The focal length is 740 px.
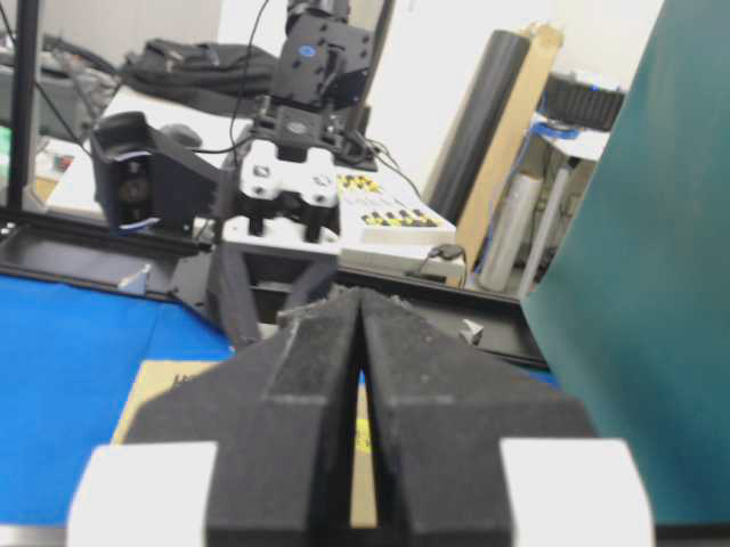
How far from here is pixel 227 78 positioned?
1864 mm

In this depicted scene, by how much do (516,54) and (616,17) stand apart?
690 mm

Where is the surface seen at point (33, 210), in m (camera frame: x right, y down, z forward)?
(-0.412, -0.093, 0.935)

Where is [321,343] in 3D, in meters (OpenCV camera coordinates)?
(-0.006, 0.010, 0.119)

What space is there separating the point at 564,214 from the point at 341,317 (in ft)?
8.86

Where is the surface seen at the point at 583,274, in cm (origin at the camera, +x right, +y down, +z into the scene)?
(26.0, -1.1, 86.5)

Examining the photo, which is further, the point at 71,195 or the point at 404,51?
the point at 404,51

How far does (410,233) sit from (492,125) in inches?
59.26

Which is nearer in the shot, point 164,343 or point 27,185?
point 164,343

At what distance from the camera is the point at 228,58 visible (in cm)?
192.6

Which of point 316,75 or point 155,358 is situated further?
point 155,358

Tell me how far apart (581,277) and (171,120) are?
3.696 feet

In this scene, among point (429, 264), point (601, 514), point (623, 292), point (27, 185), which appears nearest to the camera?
point (601, 514)

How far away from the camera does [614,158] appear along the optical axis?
2.779ft

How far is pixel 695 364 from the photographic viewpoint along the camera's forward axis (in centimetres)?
63.1

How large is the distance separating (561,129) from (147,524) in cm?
262.1

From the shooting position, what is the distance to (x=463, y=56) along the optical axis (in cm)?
273.3

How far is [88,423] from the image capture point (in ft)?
1.98

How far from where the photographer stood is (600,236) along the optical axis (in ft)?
2.76

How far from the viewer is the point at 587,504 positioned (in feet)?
0.26

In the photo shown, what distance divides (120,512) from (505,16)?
286.1cm

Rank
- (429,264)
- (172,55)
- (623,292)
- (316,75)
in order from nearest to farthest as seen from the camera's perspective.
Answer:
(316,75) < (623,292) < (429,264) < (172,55)

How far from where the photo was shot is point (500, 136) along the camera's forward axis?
2639mm
